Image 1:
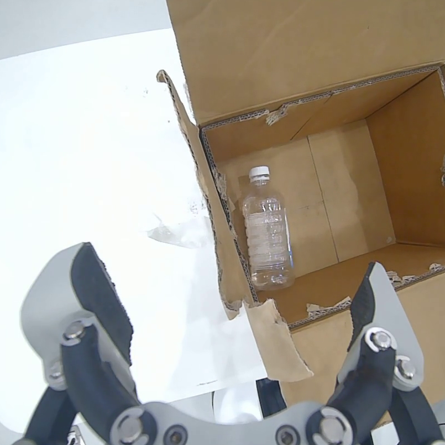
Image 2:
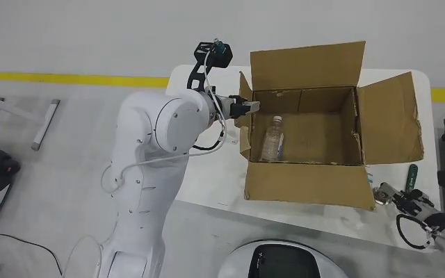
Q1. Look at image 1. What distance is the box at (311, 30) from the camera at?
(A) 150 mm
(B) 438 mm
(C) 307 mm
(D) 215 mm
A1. D

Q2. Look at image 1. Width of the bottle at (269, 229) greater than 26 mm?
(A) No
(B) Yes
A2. B

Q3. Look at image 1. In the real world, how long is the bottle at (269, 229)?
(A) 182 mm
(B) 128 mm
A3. A

